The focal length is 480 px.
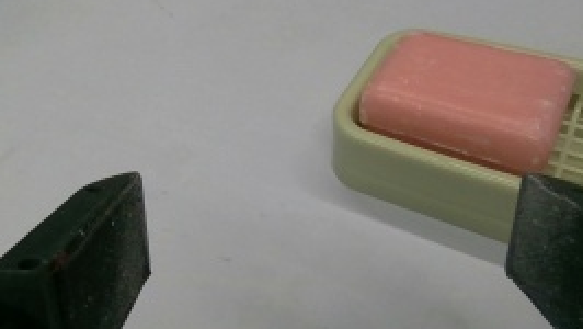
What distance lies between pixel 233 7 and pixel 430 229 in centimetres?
22.2

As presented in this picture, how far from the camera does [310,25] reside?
1.036 ft

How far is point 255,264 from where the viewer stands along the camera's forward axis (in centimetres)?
20.4

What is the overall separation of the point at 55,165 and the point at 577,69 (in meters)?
0.265

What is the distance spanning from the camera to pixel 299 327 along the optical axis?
7.19 inches

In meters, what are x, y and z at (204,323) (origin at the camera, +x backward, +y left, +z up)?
(-0.189, 0.035, -0.064)

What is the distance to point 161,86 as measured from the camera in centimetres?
29.4

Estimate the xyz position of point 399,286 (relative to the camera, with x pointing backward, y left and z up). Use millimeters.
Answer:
(-189, -43, -49)

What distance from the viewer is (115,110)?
0.937ft

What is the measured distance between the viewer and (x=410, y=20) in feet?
1.001

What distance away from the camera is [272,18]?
327 millimetres

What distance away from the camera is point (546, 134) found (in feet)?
0.574

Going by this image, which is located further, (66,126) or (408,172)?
(66,126)

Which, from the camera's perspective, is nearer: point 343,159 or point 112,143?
point 343,159

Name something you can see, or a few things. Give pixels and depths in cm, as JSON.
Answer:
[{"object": "rectangular pink soap bar", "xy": [465, 104], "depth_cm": 18.7}]

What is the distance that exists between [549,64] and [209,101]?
0.570 feet

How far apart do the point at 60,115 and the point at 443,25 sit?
24.2 centimetres

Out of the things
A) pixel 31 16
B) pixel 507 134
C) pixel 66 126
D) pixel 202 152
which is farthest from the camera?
pixel 31 16
